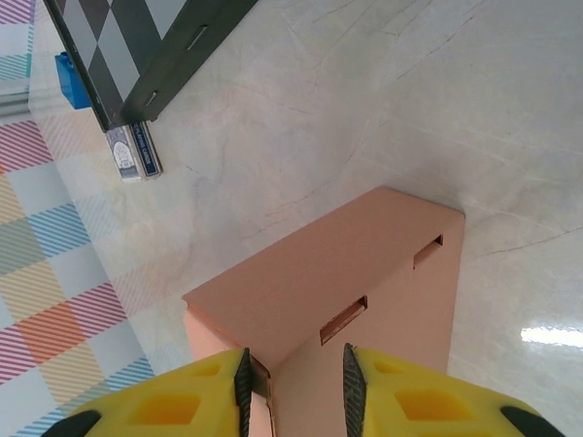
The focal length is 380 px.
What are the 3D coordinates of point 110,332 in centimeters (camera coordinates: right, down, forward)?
(-36.6, 23.0, 76.2)

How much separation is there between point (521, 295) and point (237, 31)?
7.21 inches

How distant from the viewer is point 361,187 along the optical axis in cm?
18.0

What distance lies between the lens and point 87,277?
2.471ft

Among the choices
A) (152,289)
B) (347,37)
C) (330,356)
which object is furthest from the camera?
(152,289)

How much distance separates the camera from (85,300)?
2.439ft

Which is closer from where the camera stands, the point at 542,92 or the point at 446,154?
the point at 542,92

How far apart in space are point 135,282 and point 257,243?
384 mm

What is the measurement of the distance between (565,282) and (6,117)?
884mm

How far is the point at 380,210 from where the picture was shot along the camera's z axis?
14.8 cm

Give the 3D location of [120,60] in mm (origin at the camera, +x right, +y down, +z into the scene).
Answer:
(-102, -94, 228)

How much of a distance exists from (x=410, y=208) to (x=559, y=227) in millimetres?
49

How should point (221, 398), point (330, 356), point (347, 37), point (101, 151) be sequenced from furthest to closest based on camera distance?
1. point (101, 151)
2. point (347, 37)
3. point (330, 356)
4. point (221, 398)

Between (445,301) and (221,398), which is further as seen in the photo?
(445,301)

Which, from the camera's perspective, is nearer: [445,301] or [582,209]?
[582,209]

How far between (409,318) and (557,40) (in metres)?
0.094

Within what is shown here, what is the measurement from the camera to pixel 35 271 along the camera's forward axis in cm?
70.4

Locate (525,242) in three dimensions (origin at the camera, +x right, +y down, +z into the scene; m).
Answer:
(0.083, 0.008, 0.134)

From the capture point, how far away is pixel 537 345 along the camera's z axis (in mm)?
144

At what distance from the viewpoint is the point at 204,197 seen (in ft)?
0.993

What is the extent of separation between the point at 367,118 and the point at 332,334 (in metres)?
0.099

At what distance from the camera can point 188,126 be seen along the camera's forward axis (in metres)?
0.279

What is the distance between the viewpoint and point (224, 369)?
0.077 m
